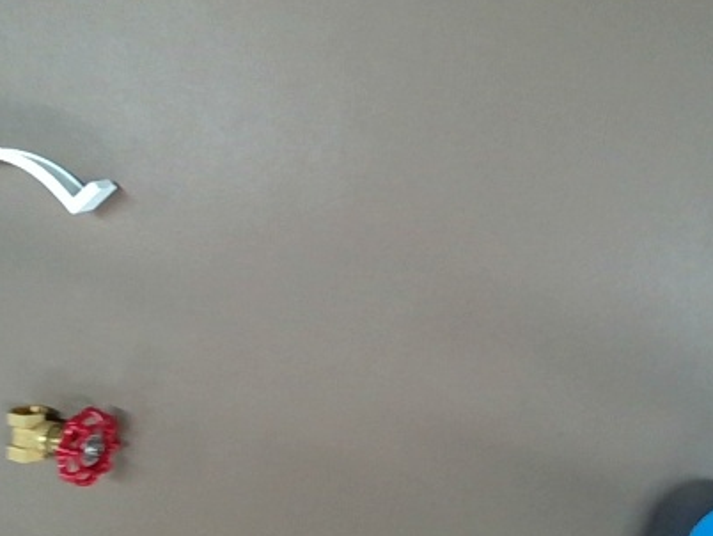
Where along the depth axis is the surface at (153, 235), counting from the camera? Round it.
46 cm
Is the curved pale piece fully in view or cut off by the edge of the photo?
It is cut off by the left edge of the photo.
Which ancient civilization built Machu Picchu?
The Inca
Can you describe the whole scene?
Most of the view is an empty, smooth grey-brown surface. On the left are a curved white or silver piece, partly out of frame, and below it a brass valve with a red handwheel. In the bottom right corner, a small part of something blue shows beside a dark shadow or dark object.
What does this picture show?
It shows a plain grey-brown surface with a brass valve with a red handwheel, a curved white or silver piece, and a bit of something blue at the edges.
